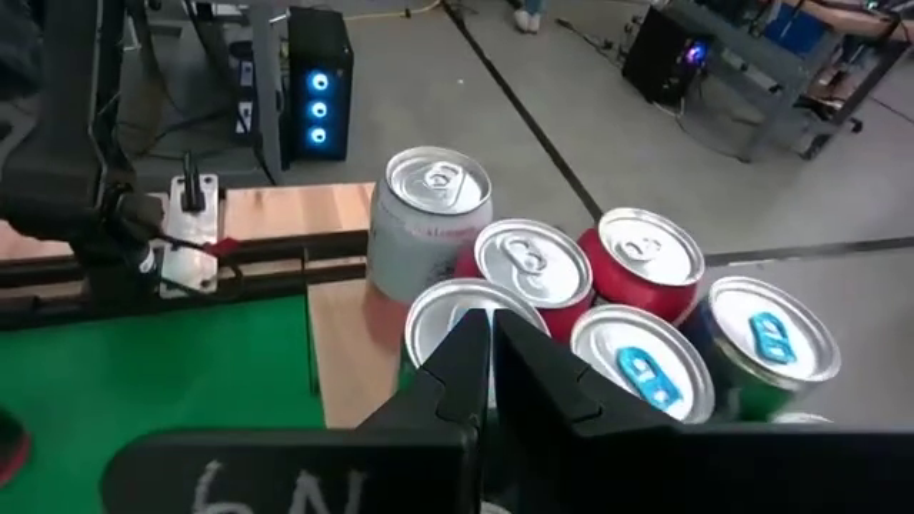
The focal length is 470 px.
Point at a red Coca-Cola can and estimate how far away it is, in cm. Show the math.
Location: (646, 257)
Endpoints: (580, 240), (699, 280)
Size in pixels = √((699 - 580)² + (280 - 240)²) = 126 px
True size ≈ 5.8 cm
Distance = focal length · true size / size in pixels = 470 · 5.8 / 126 = 21.6 cm
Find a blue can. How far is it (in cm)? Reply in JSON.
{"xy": [763, 341], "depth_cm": 18.0}
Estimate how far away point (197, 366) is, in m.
0.419
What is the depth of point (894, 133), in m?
3.431
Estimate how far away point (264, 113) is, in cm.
145.4
